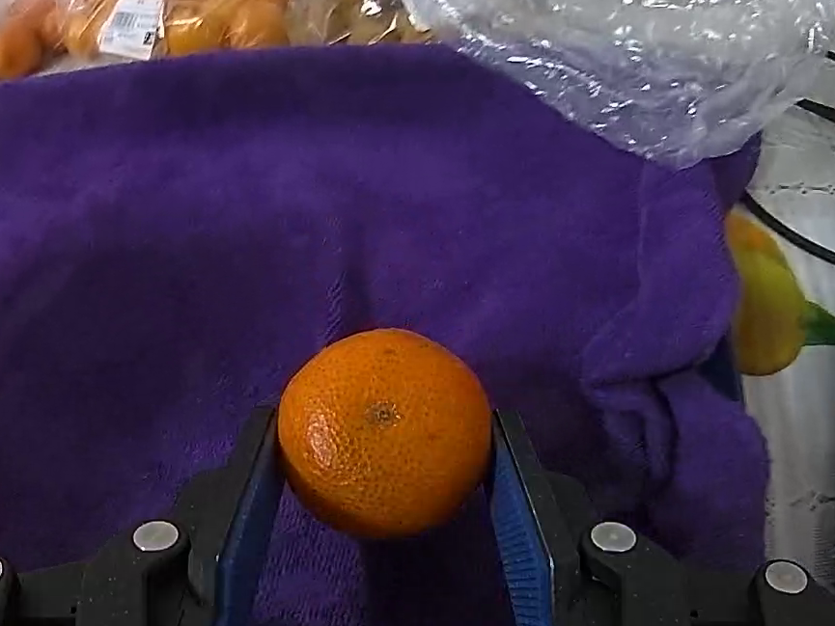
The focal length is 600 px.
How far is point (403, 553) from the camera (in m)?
0.120
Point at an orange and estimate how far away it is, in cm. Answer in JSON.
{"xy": [385, 419], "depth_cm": 10.2}
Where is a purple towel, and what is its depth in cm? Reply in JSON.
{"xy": [150, 240], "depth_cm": 20.3}
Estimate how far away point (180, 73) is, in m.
0.229
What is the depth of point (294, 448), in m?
0.103
